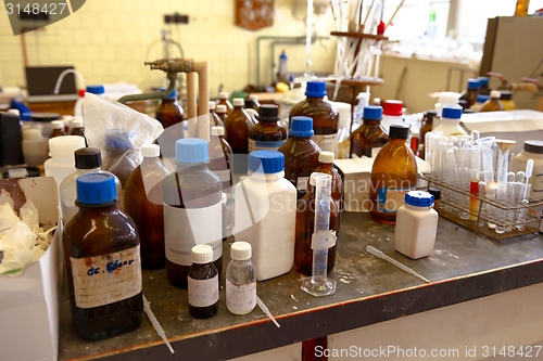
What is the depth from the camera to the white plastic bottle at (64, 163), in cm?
98.9
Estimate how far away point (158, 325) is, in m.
0.756
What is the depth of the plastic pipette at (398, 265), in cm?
98.0
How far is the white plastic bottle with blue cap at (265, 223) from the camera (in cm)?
85.7
